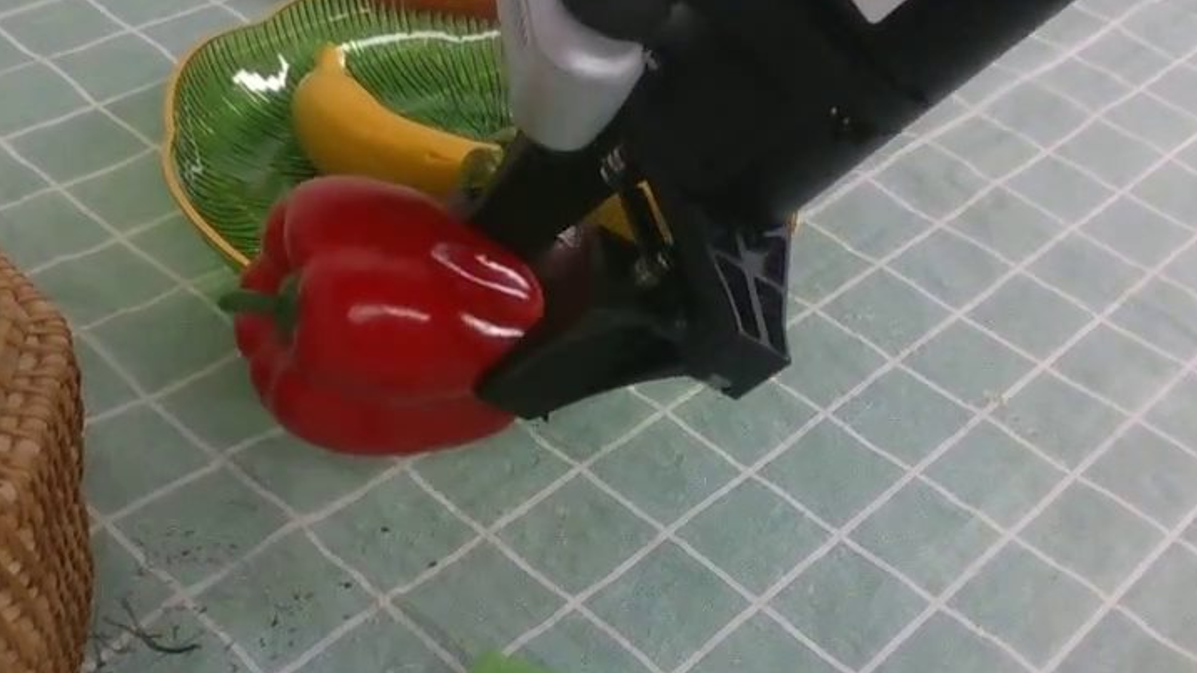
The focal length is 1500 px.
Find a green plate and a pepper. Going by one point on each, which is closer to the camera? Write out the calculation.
Green plate: pixel (414, 32), depth ~ 66.7 cm
Pepper: pixel (384, 299), depth ~ 42.2 cm
Depths: 42.2 < 66.7
Closer: pepper
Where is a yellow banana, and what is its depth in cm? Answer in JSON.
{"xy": [361, 141], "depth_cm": 59.7}
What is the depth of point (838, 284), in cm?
64.4
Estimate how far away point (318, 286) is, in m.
0.423
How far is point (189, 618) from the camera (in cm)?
47.9
